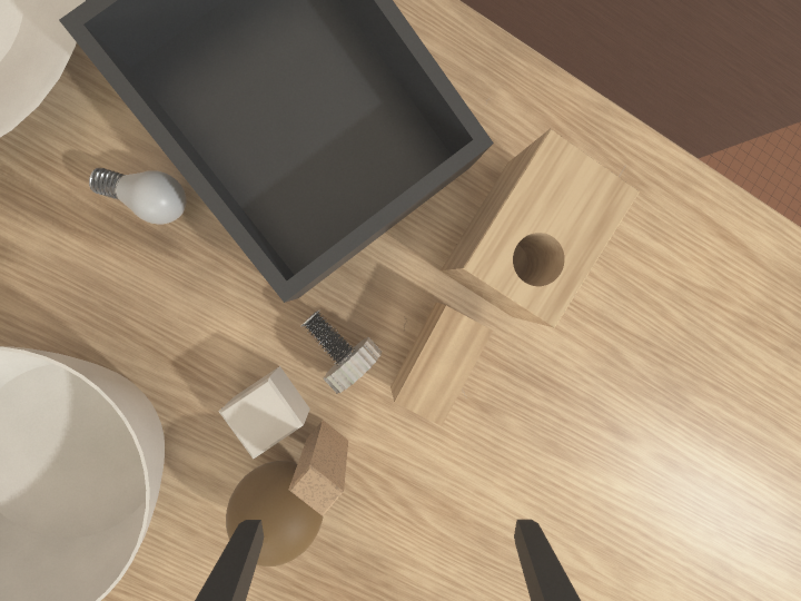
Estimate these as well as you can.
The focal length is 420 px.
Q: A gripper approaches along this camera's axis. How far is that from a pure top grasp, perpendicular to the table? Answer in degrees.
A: 6 degrees
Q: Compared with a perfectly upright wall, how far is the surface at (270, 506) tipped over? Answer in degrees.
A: 55 degrees
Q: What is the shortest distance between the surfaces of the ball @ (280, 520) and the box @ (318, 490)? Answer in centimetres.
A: 0.5 cm
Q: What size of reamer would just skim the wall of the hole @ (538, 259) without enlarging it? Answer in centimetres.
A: 2.1 cm
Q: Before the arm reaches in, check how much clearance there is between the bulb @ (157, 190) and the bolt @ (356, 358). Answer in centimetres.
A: 7.4 cm
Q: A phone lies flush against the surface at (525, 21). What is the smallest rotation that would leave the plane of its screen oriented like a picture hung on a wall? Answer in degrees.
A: 0 degrees
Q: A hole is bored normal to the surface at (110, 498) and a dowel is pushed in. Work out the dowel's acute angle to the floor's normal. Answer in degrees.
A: 0 degrees
